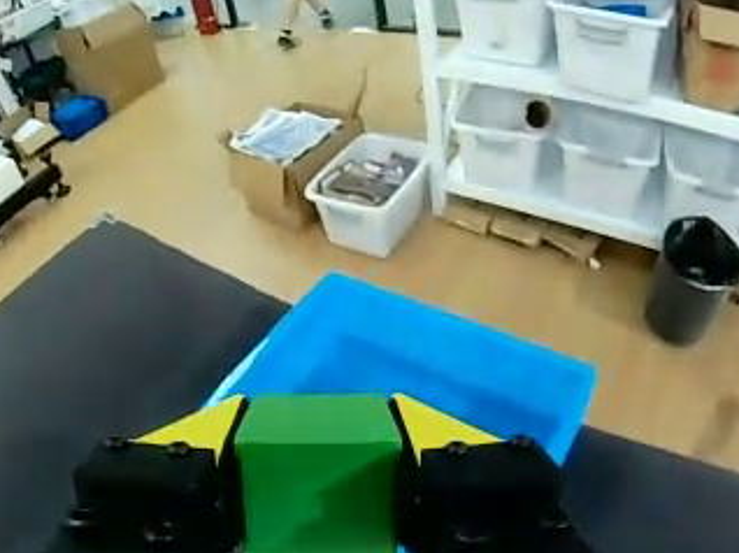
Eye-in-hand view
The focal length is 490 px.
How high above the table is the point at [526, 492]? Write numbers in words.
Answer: Two hundred sixty-two millimetres
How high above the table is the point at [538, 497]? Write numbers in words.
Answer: Two hundred sixty-one millimetres
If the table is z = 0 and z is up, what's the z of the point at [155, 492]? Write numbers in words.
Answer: Two hundred seventy-five millimetres
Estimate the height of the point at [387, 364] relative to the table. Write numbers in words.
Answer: Zero millimetres
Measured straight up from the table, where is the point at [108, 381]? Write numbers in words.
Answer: Zero millimetres
